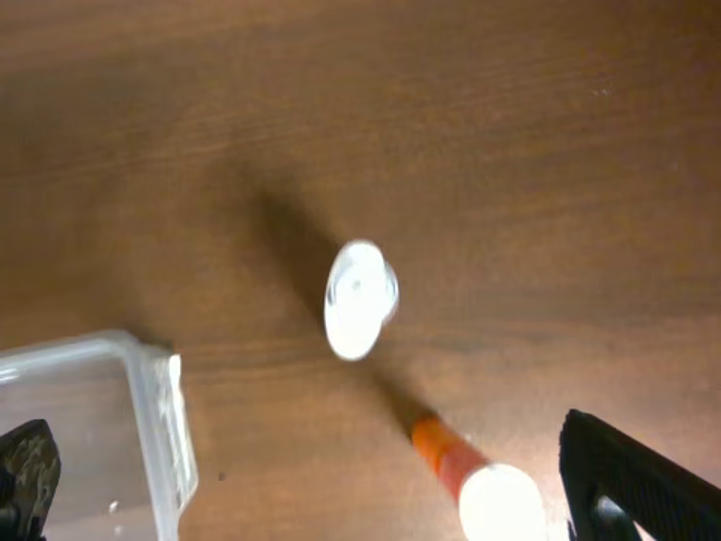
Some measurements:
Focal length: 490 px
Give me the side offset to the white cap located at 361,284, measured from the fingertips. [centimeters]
3.2 right
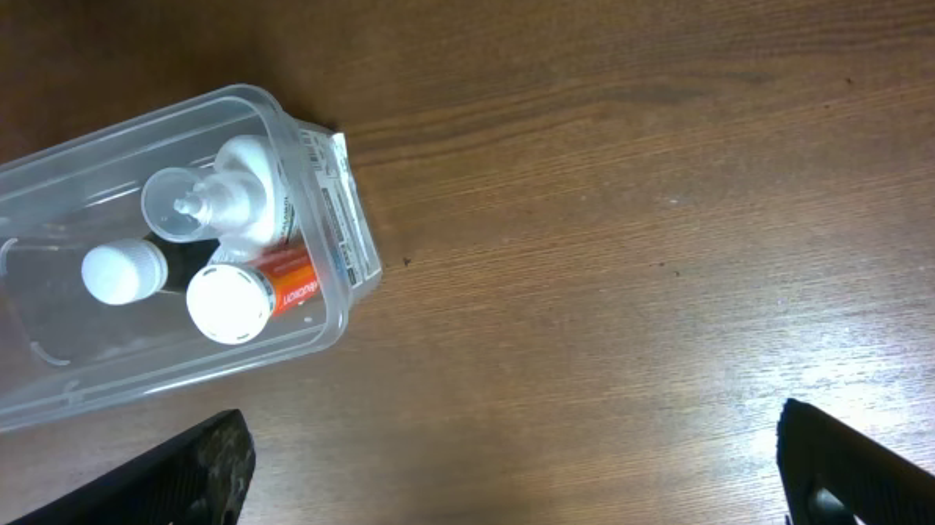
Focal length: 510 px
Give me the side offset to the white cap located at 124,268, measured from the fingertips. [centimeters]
17.6 left
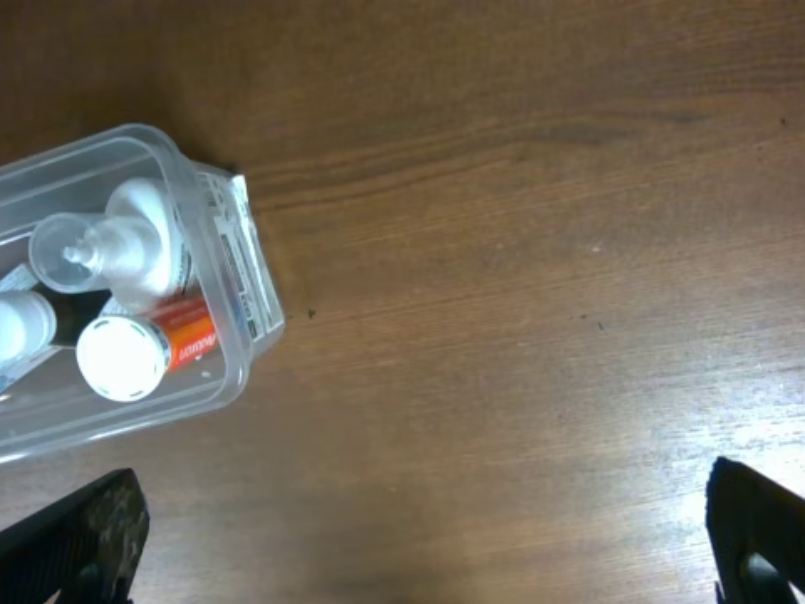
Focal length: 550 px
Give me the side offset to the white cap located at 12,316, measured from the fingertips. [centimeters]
17.5 left
